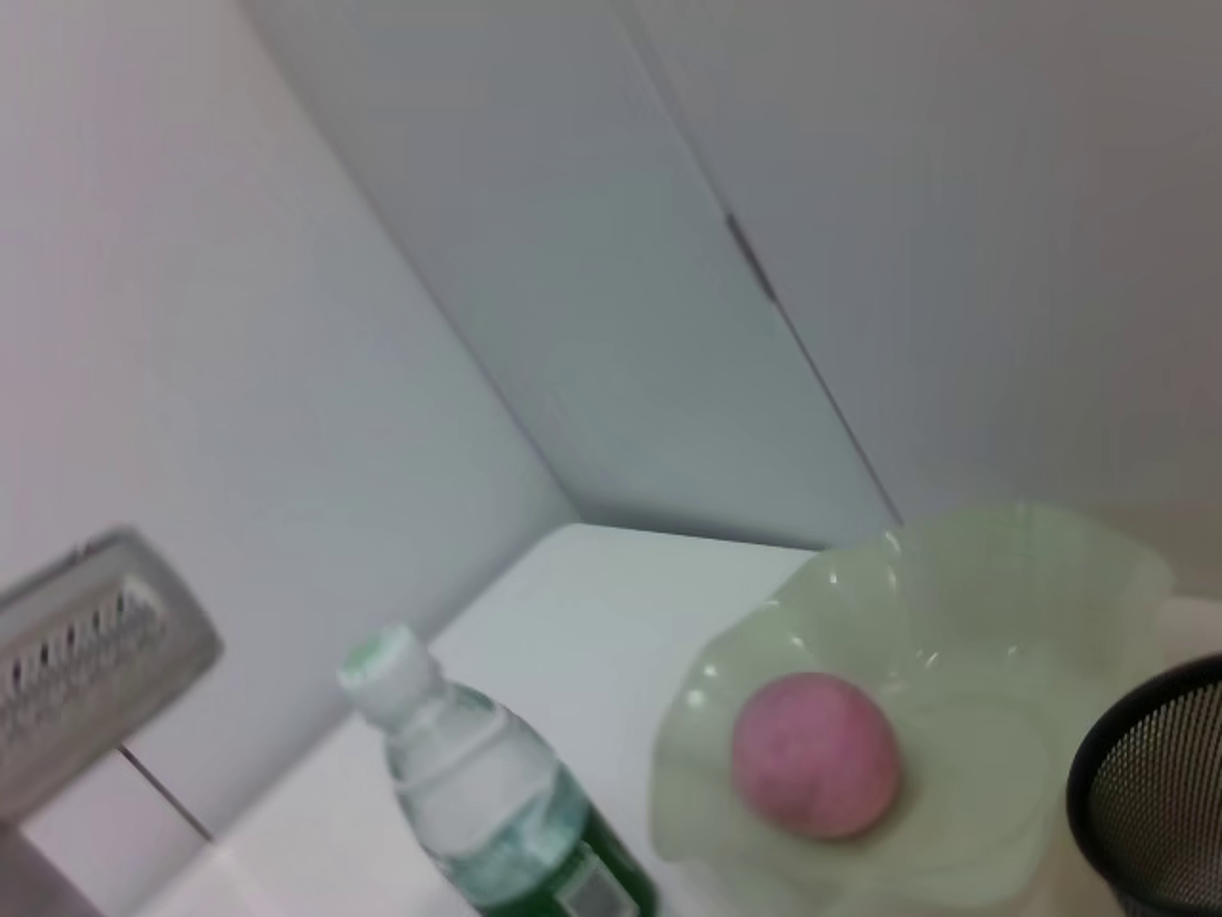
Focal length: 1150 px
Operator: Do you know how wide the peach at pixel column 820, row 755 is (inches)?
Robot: Approx. 2.7 inches
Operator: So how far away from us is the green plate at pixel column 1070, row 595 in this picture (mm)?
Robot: Approx. 465 millimetres
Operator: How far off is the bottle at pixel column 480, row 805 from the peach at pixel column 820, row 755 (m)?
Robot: Approx. 0.130 metres
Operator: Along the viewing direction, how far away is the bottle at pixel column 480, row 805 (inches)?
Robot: Approx. 16.3 inches
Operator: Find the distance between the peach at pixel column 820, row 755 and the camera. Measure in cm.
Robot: Approx. 44.3 centimetres
